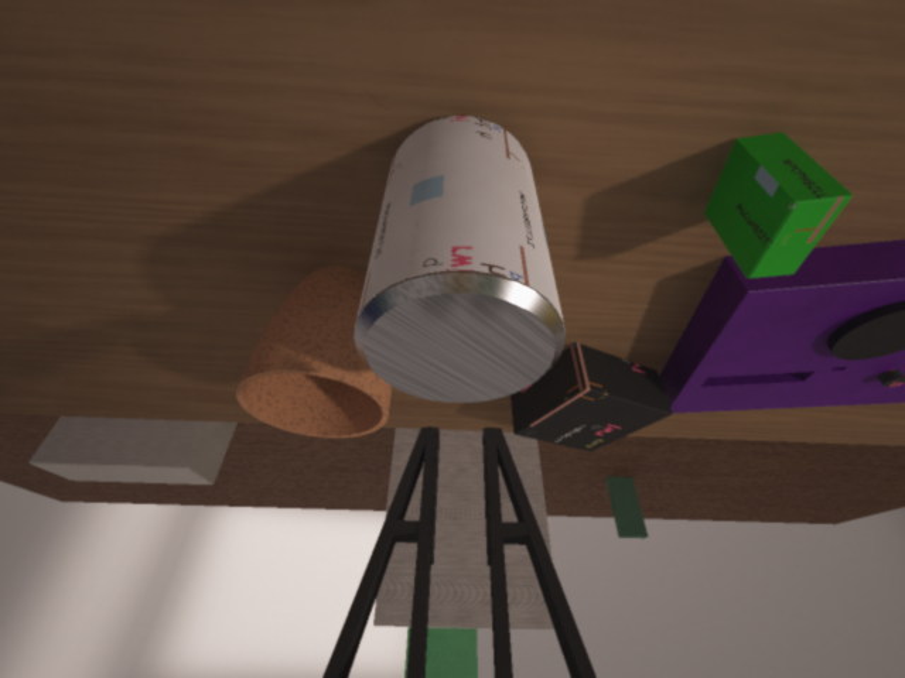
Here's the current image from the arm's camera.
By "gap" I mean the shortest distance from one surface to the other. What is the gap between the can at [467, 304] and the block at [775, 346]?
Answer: 13.3 centimetres
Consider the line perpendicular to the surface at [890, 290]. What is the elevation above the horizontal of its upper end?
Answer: 90°
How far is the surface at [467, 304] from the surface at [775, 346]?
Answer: 25.9 centimetres
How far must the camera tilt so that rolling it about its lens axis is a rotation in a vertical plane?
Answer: 37°
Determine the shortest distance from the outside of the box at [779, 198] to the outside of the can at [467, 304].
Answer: 9.4 centimetres
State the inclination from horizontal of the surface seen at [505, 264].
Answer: 90°
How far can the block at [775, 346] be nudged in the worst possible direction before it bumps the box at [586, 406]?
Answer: 0.5 centimetres
